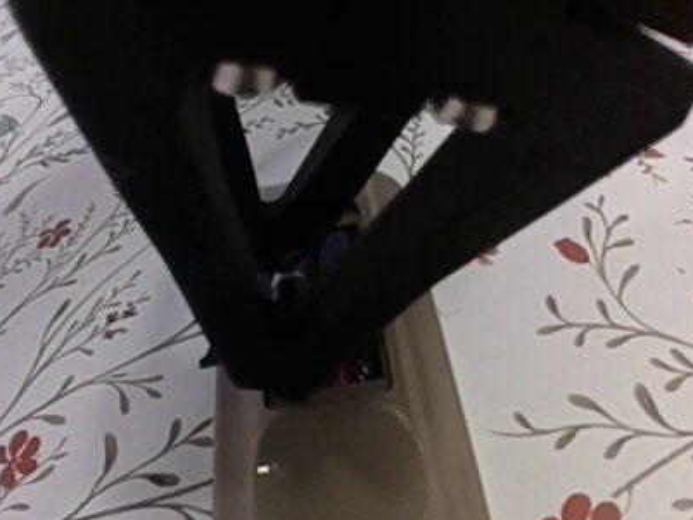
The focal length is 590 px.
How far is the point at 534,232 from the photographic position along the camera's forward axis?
0.526 ft

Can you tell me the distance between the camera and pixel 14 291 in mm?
172

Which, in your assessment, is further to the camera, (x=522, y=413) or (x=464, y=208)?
(x=522, y=413)

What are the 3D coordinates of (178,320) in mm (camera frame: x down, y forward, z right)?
(16, 153, -45)

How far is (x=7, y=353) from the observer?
0.152 m

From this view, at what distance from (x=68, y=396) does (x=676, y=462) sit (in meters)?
0.146

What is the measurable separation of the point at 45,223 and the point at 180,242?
159 mm

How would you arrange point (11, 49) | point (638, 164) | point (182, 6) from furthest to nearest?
point (11, 49) → point (638, 164) → point (182, 6)

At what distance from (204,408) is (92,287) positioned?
0.204ft

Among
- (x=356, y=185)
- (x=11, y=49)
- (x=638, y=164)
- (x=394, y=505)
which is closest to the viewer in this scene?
(x=394, y=505)

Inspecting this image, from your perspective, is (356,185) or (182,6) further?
(356,185)

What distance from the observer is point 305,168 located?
11.5 cm

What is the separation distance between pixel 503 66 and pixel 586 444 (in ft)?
0.305

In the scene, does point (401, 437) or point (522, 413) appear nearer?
point (401, 437)

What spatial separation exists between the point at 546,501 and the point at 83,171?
200mm

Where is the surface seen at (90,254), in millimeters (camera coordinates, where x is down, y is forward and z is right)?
(-2, 179, -83)

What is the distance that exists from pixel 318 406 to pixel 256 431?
0.012 meters

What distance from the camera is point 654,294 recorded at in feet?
0.454

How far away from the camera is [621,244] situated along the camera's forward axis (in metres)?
0.152

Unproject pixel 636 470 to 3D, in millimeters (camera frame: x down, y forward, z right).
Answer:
(43, 106, 60)

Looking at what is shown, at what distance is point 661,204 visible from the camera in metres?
0.163

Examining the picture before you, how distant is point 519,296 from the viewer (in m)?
0.144

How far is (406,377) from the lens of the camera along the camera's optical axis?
0.107 meters
